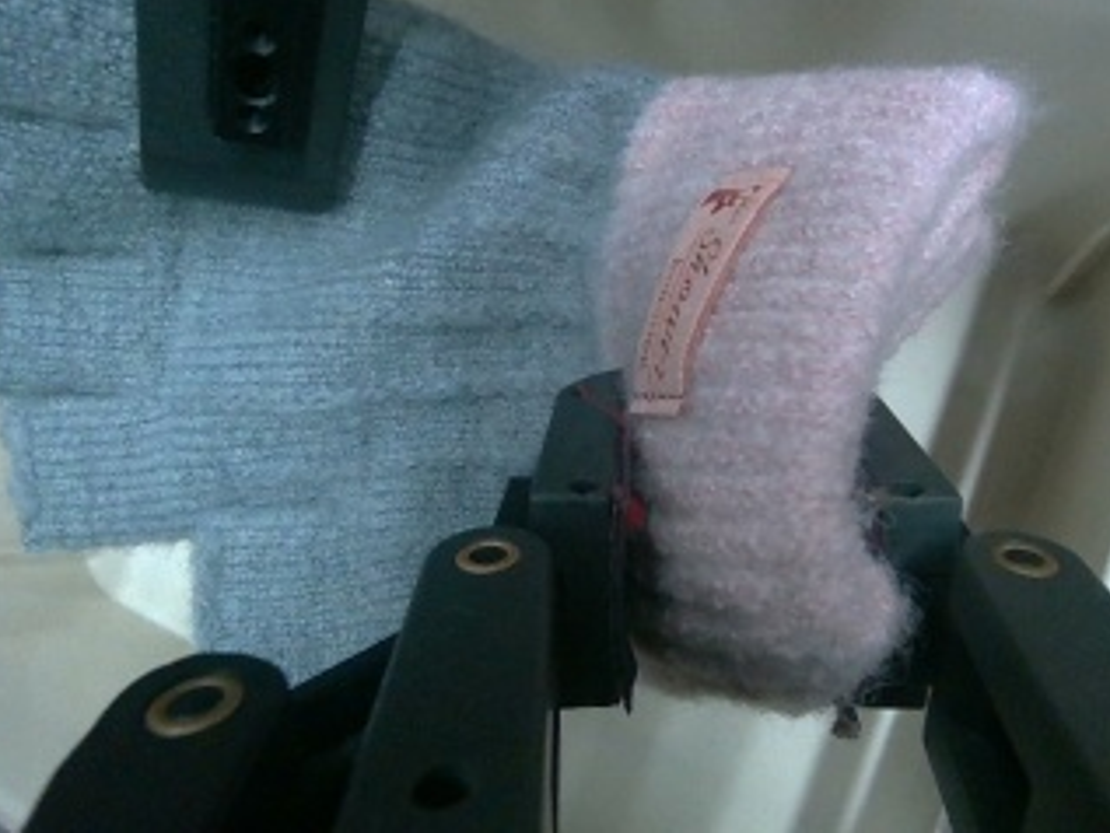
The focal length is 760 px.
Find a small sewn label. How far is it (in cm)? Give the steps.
Position in the image: (705, 288)
Opposite edges: (638, 415), (748, 173)
Apparent span = √((748 - 638)² + (415 - 173)²) = 266 px
True span ≈ 2.9 cm
Depth = focal length × true span / apparent span = 760 × 2.9 / 266 = 8.3 cm
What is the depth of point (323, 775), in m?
0.061
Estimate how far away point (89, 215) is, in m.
0.098
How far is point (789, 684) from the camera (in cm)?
7.8
